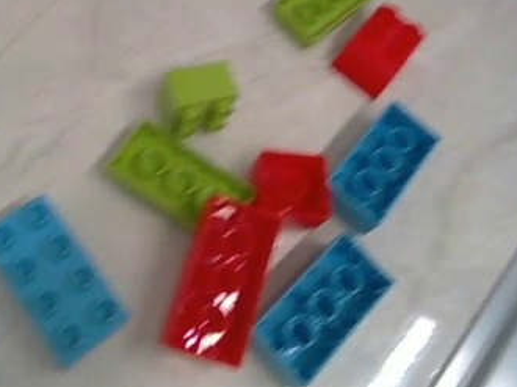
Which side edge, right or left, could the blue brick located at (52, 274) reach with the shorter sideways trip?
left
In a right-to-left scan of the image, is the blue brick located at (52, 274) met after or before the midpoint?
after
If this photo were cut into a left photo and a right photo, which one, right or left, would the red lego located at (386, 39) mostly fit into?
right
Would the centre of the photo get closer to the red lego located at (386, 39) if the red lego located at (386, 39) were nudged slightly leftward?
yes
